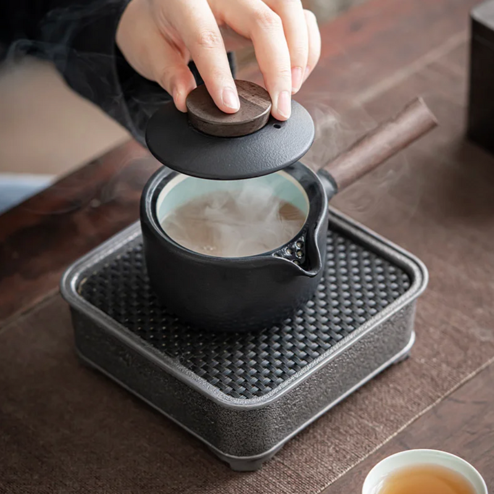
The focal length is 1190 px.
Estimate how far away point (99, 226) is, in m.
0.79
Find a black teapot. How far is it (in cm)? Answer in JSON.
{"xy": [263, 165], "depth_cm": 57.6}
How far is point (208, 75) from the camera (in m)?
0.60
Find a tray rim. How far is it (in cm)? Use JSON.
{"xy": [196, 379], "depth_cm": 62.0}
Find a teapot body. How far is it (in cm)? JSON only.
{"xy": [233, 277], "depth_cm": 60.8}
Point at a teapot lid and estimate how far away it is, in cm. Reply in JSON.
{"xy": [228, 136], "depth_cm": 58.6}
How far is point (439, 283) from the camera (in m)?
0.74
